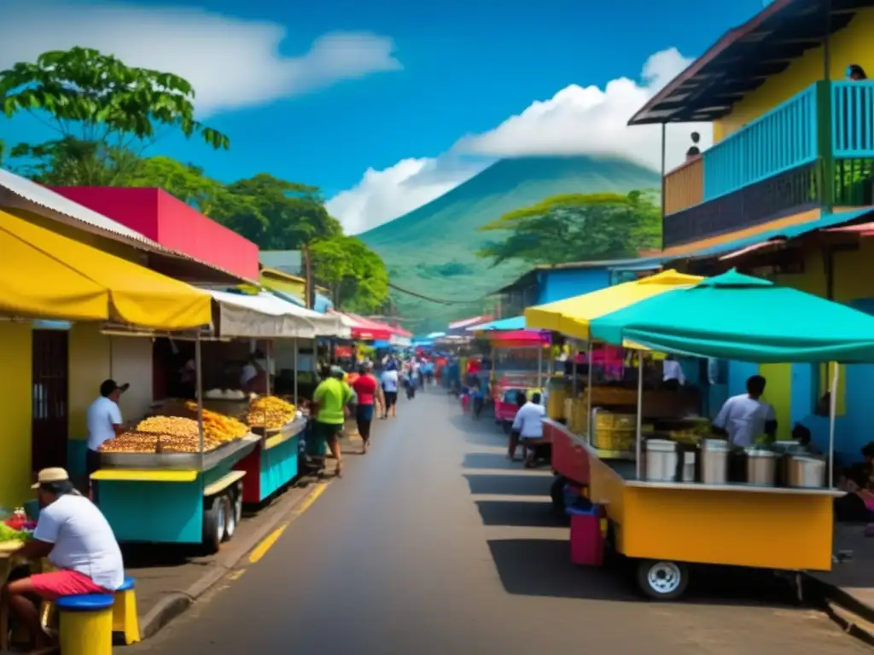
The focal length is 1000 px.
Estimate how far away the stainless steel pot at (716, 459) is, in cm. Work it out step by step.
Edge pixels: (714, 438), (714, 484)
True span ≈ 40.1 cm
Span in the image = 484 - 438 = 46 px
Distance = focal length × true span / span in the image = 1000 × 40.1 / 46 = 871.7 cm
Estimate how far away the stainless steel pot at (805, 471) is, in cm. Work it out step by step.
Edge pixels: (787, 471), (825, 471)
True span ≈ 32.6 cm
Span in the image = 825 - 787 = 38 px
Distance = focal length × true span / span in the image = 1000 × 32.6 / 38 = 857.9 cm
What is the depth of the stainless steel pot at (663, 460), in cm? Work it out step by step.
Edge pixels: (661, 439), (661, 482)
True span ≈ 38.0 cm
Span in the image = 482 - 439 = 43 px
Distance = focal length × true span / span in the image = 1000 × 38.0 / 43 = 883.7 cm
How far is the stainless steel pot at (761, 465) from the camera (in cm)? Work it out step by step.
Edge pixels: (761, 449), (761, 486)
True span ≈ 32.4 cm
Span in the image = 486 - 449 = 37 px
Distance = focal length × true span / span in the image = 1000 × 32.4 / 37 = 875.7 cm
